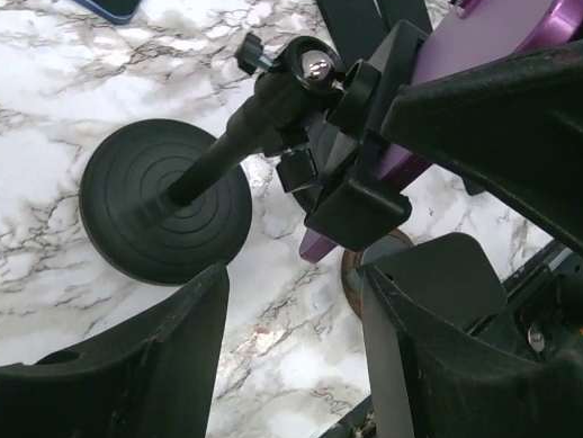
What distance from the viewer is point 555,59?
81 millimetres

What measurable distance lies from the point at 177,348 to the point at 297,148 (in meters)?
0.10

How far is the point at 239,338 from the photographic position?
0.31m

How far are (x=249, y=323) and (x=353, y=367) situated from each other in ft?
0.33

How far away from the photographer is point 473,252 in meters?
0.29

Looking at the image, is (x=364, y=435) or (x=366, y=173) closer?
(x=366, y=173)

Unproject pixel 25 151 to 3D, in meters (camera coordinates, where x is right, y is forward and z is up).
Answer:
(-0.156, 0.265, 0.040)

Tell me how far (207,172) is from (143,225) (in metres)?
0.07

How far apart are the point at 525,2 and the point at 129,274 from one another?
0.24 meters

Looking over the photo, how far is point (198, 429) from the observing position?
111 millimetres

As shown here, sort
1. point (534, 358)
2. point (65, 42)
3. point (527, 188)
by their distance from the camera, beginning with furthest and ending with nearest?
point (534, 358), point (65, 42), point (527, 188)

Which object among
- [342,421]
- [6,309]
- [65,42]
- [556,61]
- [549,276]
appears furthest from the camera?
[549,276]

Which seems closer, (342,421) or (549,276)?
(342,421)

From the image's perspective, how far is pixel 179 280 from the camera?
0.29 m

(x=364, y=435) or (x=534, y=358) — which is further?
(x=534, y=358)

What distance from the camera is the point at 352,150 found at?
0.14m

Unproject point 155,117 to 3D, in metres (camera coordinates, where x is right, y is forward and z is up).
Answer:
(-0.094, 0.312, 0.071)

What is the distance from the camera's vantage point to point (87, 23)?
0.986ft

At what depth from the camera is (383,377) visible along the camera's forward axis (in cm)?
9.9

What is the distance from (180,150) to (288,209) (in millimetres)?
97

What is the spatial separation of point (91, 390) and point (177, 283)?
235mm

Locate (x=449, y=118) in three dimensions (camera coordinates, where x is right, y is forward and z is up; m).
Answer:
(0.035, 0.097, 0.022)

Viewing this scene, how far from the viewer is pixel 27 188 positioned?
26.2cm
